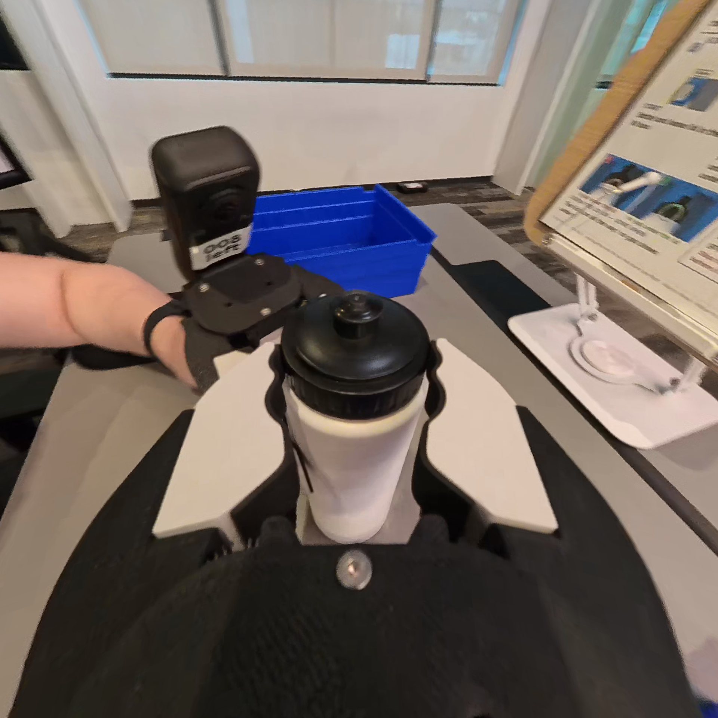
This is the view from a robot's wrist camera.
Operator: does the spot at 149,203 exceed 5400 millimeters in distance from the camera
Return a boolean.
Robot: false
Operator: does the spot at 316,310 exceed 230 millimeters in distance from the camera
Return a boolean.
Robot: false
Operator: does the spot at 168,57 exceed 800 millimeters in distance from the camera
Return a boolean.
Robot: true
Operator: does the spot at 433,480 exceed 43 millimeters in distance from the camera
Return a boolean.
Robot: true
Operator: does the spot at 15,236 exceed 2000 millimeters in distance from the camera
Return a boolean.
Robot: false
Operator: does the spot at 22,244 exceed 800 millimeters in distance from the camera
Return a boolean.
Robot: true
